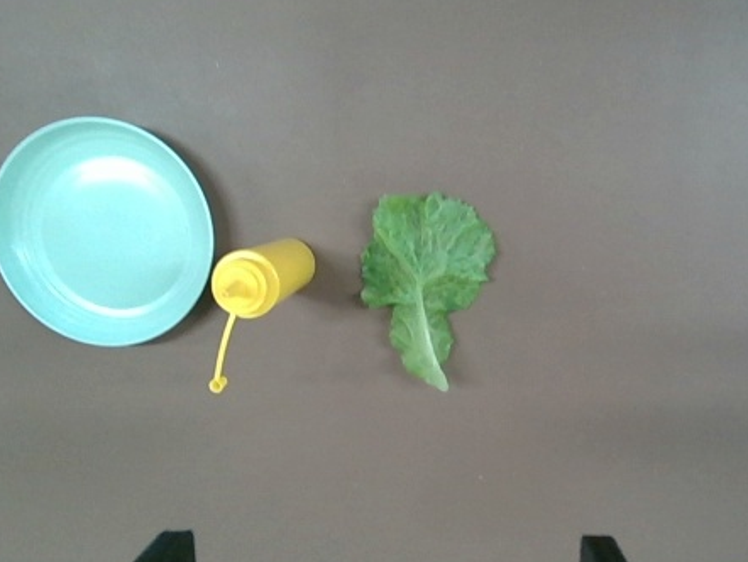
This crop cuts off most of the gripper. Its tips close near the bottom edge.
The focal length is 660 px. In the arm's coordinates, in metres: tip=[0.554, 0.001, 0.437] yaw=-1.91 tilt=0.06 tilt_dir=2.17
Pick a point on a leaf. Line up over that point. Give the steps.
Leaf: pixel (427, 258)
Spot straight below the gripper: (436, 302)
Offset right in the image ≈ -0.007 m
Offset up in the image ≈ 0.040 m
Image right, in the arm's axes = (cos(yaw), sin(yaw)) = (cos(-1.91), sin(-1.91)) = (-0.333, -0.943)
Image up, in the arm's axes = (-sin(yaw), cos(yaw)) = (0.943, -0.333)
Move = offset right × image right + offset up × image up = -0.007 × (-0.333, -0.943) + 0.040 × (0.943, -0.333) = (0.040, -0.007) m
Goal = tip + move = (0.554, 0.001) + (0.040, -0.007) = (0.594, -0.006) m
Distance to move = √(0.040² + (-0.007)²) = 0.041 m
Lined up already (within 0.02 m)? 0.041 ≥ 0.02, so no
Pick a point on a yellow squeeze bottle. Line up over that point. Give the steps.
Yellow squeeze bottle: pixel (258, 276)
Spot straight below the gripper: (436, 302)
Offset right in the image ≈ -0.117 m
Offset up in the image ≈ 0.039 m
Image right, in the arm's axes = (cos(yaw), sin(yaw)) = (cos(-1.91), sin(-1.91)) = (-0.333, -0.943)
Image up, in the arm's axes = (-sin(yaw), cos(yaw)) = (0.943, -0.333)
Move = offset right × image right + offset up × image up = -0.117 × (-0.333, -0.943) + 0.039 × (0.943, -0.333) = (0.076, 0.097) m
Goal = tip + move = (0.554, 0.001) + (0.076, 0.097) = (0.630, 0.098) m
Distance to move = √(0.076² + 0.097²) = 0.123 m
Lined up already (within 0.02 m)? 0.123 ≥ 0.02, so no
